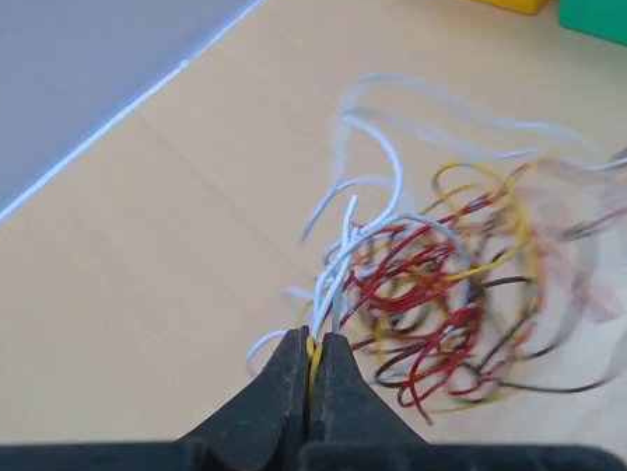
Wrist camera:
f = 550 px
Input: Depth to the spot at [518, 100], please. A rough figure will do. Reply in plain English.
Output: The range from the camera to the spot at [518, 100] is 40 cm.
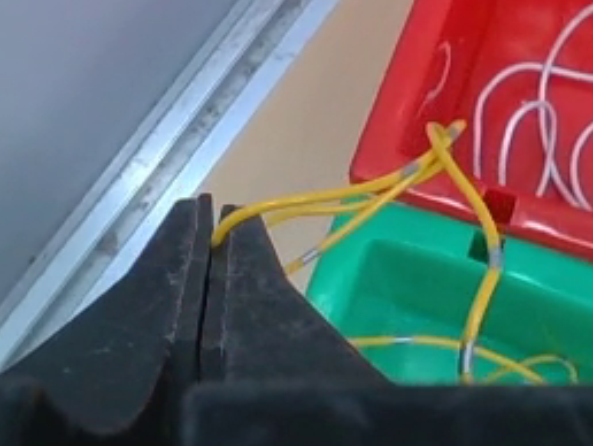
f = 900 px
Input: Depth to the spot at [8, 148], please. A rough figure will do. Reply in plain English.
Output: The range from the camera to the spot at [8, 148] is 28 cm.
